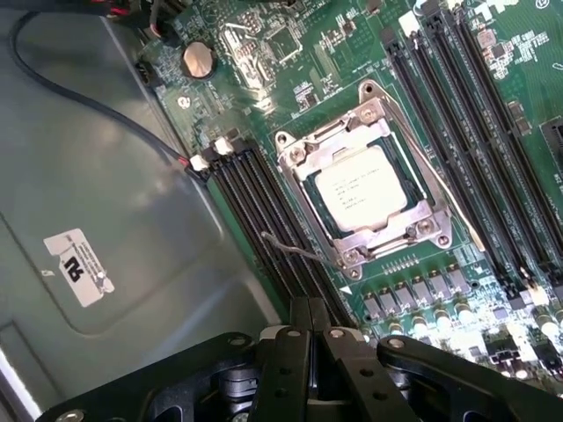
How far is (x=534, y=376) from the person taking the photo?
197 millimetres

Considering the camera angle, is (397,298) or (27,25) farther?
(397,298)

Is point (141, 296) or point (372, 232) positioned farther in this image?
point (372, 232)

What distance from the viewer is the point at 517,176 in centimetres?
17.6

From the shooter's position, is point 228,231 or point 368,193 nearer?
point 368,193

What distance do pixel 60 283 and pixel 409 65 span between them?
0.188 m

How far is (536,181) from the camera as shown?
6.88 inches

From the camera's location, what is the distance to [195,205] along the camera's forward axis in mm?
224

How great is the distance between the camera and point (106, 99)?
0.630 feet

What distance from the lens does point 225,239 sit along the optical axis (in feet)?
0.770

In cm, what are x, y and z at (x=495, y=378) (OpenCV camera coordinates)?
(5.2, 4.0, 8.3)

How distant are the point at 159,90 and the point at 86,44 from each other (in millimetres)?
48

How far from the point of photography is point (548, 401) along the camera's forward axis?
7.4 centimetres

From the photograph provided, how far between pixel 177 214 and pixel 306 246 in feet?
0.271

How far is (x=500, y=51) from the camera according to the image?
16.7cm

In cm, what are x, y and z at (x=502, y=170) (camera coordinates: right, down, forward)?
(11.4, -2.3, 17.7)

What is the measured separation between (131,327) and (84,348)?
0.023m

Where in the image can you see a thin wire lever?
(296, 249)
